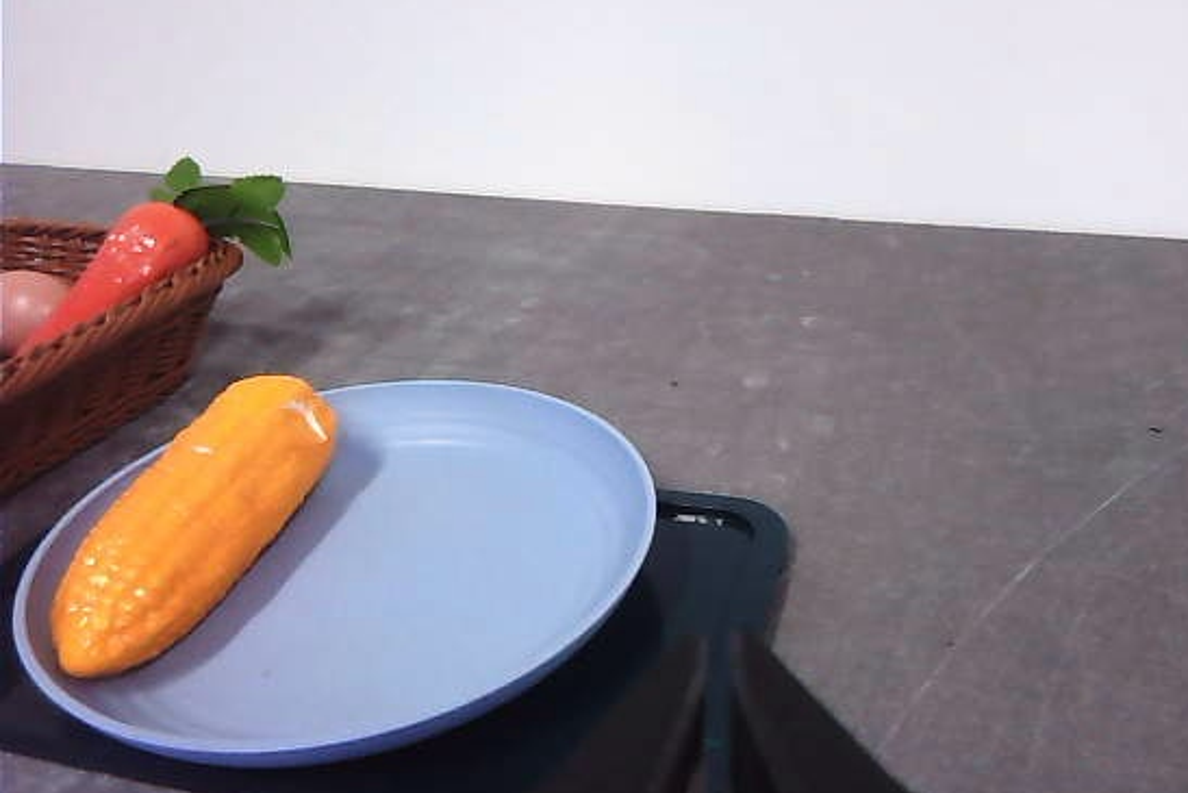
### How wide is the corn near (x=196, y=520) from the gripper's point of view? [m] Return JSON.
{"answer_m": 0.044}

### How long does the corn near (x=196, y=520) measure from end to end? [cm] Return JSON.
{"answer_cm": 12.8}

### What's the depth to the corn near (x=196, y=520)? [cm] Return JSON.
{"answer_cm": 30.8}

